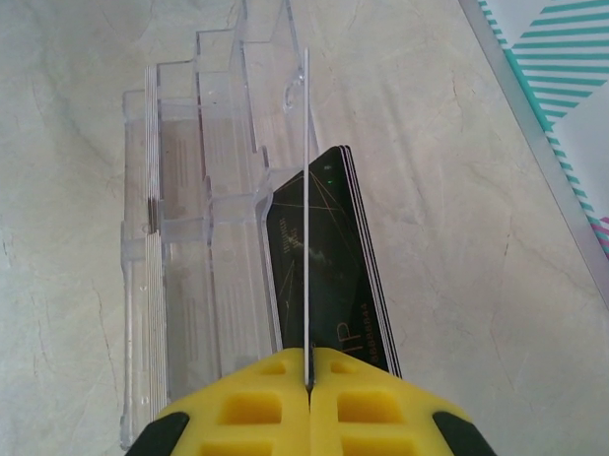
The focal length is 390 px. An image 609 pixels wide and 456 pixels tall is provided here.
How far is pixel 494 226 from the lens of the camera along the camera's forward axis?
273mm

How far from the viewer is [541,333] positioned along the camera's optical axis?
24.9 cm

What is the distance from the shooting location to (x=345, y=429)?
0.06 metres

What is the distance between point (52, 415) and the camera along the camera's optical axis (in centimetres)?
19.7

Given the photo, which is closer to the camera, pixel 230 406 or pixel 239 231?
pixel 230 406

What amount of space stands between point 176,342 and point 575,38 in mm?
349

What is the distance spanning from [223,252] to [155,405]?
0.09m

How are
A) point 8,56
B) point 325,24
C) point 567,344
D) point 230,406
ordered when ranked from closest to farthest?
point 230,406, point 567,344, point 8,56, point 325,24

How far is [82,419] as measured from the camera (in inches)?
7.79

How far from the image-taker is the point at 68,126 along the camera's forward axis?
10.11 inches

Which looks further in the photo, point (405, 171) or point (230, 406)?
point (405, 171)

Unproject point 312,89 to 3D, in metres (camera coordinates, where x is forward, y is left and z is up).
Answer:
(0.296, -0.006, 0.106)

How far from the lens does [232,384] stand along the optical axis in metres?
0.07

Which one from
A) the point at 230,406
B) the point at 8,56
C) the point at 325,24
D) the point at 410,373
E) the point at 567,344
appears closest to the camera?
the point at 230,406

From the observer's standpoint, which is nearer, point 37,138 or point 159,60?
point 37,138

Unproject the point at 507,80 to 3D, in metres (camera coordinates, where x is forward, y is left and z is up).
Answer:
(0.327, -0.172, 0.126)

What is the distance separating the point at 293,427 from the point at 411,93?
0.30 meters

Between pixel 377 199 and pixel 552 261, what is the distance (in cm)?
13.0

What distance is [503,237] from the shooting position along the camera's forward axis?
0.888 ft

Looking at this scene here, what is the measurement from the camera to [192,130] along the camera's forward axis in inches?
10.55

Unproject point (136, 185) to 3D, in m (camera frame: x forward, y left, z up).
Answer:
(0.248, 0.108, 0.027)

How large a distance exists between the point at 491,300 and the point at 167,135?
0.24 m

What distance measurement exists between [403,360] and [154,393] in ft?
0.47
